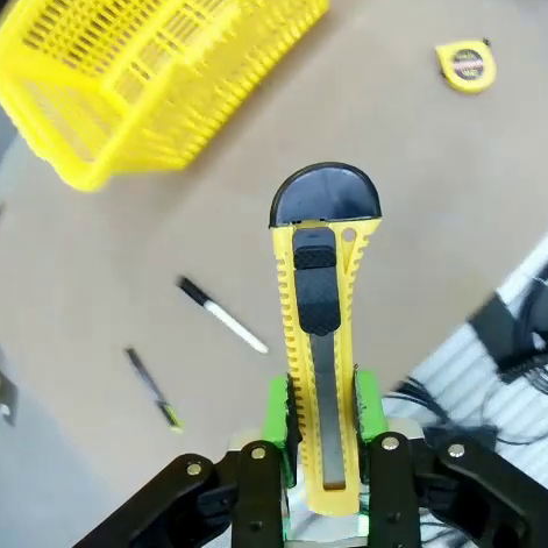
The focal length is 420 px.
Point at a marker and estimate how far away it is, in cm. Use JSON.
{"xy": [197, 294], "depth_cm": 50.4}
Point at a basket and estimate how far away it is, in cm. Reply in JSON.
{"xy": [116, 82], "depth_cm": 50.5}
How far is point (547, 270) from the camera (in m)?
0.543
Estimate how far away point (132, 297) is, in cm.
53.6
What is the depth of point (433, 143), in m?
0.436
